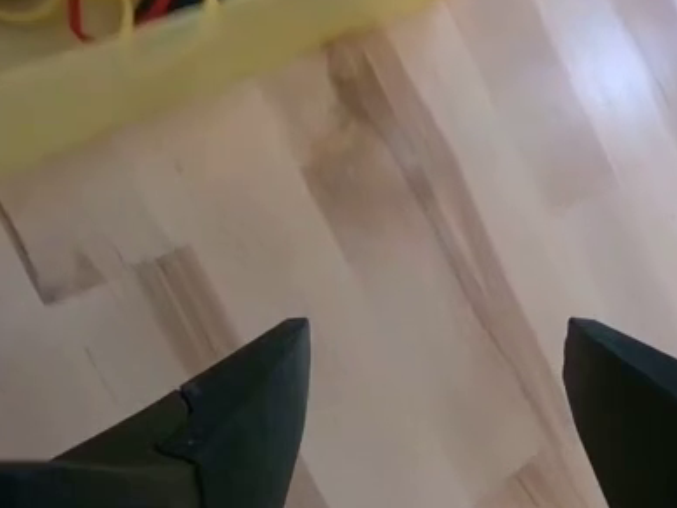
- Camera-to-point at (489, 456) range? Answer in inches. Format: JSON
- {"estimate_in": 8.1}
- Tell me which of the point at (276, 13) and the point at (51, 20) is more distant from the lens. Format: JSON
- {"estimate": "point at (51, 20)"}
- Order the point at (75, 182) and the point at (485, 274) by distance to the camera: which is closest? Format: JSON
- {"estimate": "point at (75, 182)"}
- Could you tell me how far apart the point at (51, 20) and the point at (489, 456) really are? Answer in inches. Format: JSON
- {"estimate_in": 8.1}
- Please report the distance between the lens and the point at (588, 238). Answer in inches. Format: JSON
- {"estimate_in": 9.2}
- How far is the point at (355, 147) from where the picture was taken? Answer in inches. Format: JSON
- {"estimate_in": 8.1}
